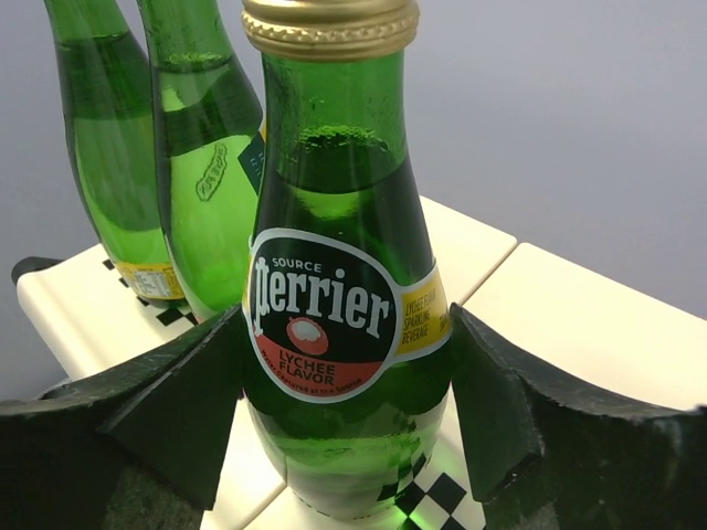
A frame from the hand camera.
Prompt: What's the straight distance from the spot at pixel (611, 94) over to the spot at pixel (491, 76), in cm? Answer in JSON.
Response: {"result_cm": 10.0}

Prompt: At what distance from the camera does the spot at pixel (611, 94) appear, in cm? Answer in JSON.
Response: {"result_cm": 31.8}

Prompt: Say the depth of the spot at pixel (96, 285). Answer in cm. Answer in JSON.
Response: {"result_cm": 28.1}

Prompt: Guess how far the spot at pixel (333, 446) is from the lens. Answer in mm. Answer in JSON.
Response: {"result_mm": 115}

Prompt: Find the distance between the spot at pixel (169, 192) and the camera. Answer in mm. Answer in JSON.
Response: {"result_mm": 171}

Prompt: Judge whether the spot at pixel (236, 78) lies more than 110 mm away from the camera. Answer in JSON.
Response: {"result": true}

